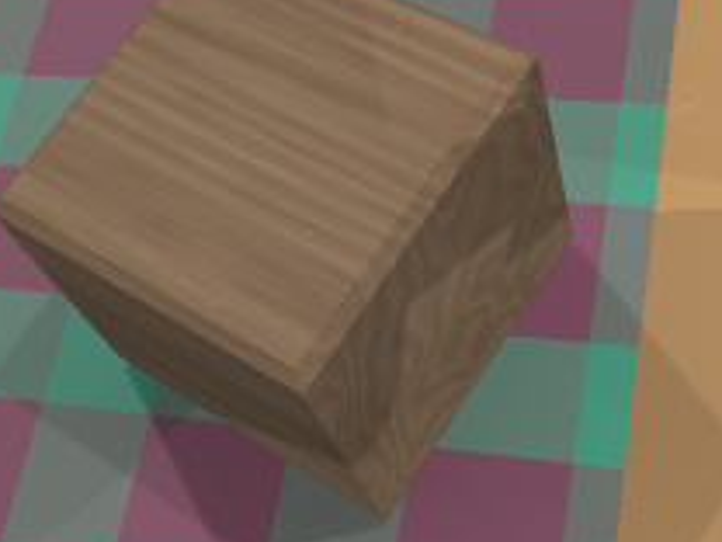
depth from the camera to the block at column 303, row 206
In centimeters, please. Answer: About 13.8 cm
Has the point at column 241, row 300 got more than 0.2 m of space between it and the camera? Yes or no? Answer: No
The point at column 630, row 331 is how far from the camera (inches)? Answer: About 6.6 in
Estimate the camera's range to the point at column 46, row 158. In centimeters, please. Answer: About 14.6 cm
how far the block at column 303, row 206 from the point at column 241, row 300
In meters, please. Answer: About 0.011 m
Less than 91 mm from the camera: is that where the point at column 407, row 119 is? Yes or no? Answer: No
